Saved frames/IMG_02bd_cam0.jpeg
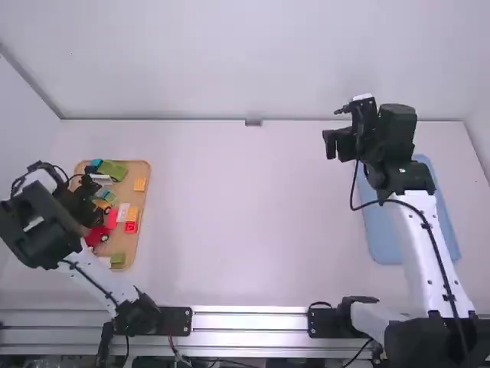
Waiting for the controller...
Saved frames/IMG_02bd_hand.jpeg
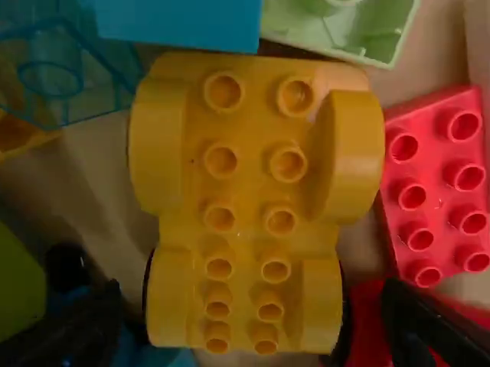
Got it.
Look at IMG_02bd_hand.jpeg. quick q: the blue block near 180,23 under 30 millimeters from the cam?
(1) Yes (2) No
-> (2) No
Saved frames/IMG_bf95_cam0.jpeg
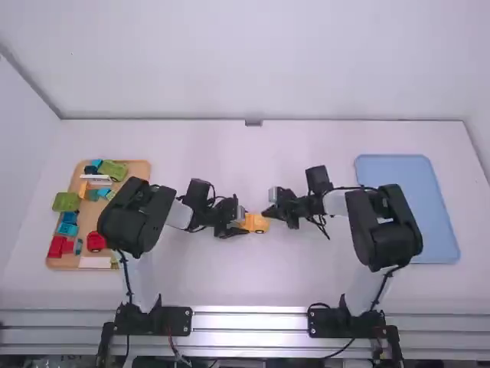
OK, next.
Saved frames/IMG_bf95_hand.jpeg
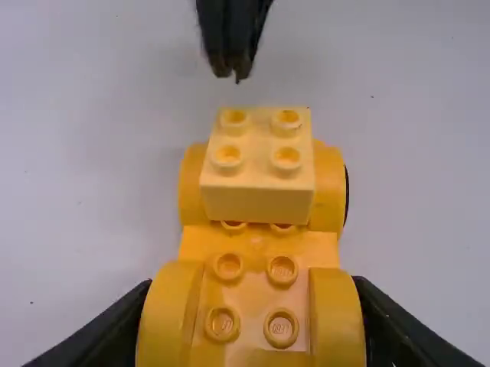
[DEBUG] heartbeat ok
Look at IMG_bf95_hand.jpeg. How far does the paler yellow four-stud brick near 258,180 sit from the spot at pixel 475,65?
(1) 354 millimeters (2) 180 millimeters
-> (2) 180 millimeters
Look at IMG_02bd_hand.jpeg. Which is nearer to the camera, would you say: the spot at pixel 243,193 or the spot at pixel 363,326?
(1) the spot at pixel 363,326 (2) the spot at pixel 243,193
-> (2) the spot at pixel 243,193
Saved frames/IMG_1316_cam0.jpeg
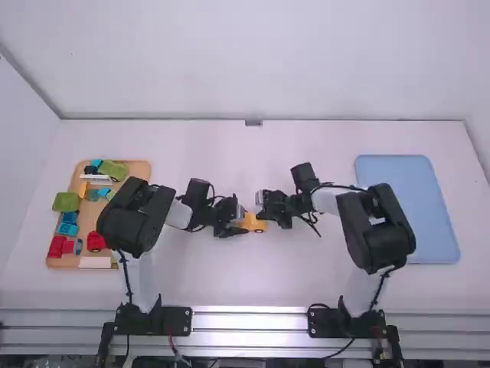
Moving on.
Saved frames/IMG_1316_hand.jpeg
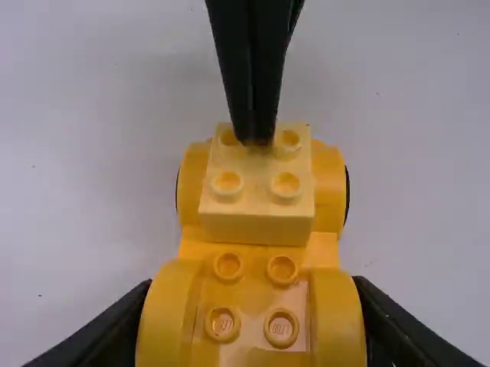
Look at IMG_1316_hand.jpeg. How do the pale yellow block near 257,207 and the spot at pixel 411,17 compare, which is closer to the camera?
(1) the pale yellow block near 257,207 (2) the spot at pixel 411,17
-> (1) the pale yellow block near 257,207
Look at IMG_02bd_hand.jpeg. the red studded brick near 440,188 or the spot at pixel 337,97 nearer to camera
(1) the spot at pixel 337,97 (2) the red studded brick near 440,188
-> (1) the spot at pixel 337,97
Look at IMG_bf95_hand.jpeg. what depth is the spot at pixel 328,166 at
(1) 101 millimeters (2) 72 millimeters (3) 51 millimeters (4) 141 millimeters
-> (1) 101 millimeters
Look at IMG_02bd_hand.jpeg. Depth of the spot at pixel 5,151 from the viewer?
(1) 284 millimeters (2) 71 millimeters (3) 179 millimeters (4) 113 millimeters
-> (2) 71 millimeters
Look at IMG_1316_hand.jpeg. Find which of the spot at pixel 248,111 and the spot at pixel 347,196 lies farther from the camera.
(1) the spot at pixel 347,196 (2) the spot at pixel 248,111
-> (1) the spot at pixel 347,196
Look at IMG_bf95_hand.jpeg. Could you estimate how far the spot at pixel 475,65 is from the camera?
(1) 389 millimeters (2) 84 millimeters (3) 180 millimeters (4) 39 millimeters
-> (3) 180 millimeters
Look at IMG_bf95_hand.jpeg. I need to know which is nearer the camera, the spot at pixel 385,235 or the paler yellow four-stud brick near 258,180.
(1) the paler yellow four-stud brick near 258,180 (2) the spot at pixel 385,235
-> (1) the paler yellow four-stud brick near 258,180
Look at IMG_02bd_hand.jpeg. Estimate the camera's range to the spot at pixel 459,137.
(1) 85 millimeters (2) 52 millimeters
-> (1) 85 millimeters
